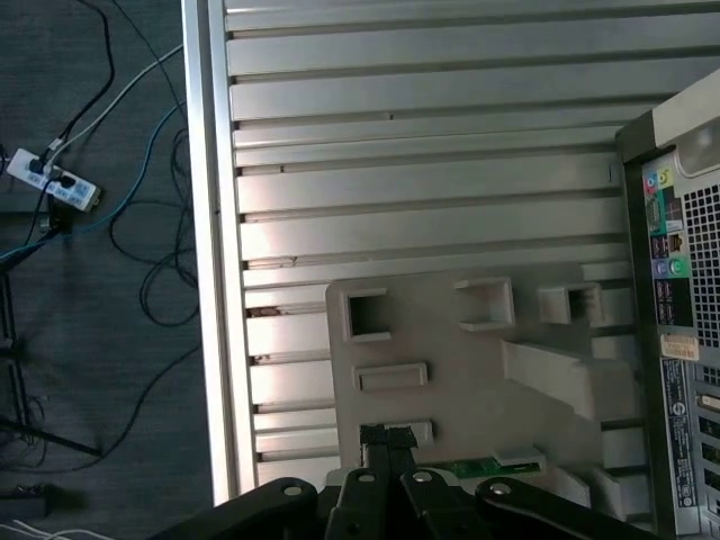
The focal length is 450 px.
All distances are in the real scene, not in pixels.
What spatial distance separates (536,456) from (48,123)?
142.5cm

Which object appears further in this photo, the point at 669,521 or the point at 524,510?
the point at 669,521

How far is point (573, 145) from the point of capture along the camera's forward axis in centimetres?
38.3

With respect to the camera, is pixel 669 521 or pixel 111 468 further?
pixel 111 468

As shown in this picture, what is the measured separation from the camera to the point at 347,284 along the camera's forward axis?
1.208 feet

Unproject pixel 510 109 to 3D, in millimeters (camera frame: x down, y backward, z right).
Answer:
(-145, -384, 132)

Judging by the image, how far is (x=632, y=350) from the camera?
375 millimetres

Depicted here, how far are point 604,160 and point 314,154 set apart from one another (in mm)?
250

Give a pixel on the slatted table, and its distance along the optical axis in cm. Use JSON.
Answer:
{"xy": [428, 146], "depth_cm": 38.0}

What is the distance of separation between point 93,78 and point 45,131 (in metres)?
0.196

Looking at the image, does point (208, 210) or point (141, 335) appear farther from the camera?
point (141, 335)

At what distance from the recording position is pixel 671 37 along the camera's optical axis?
38.6 cm

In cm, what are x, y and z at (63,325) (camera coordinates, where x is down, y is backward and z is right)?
(13.2, -118.5, -79.1)

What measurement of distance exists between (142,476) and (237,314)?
3.497 ft

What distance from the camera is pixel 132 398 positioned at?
3.886 ft

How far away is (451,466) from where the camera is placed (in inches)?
14.04

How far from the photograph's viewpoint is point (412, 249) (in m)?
0.377

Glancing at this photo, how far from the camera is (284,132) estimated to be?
14.88 inches
